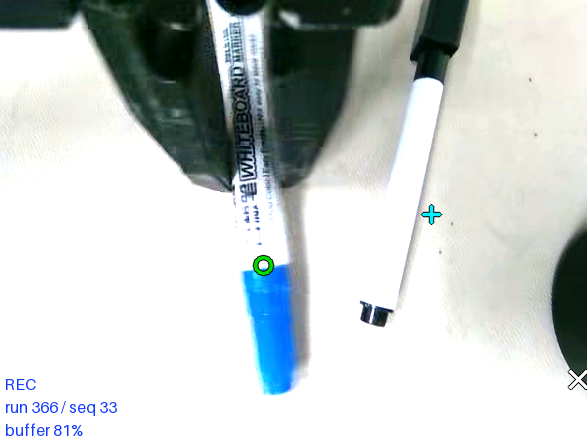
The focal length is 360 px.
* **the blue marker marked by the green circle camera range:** 90 millimetres
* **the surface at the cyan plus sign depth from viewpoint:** 106 millimetres
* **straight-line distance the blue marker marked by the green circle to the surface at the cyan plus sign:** 52 millimetres
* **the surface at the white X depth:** 95 millimetres
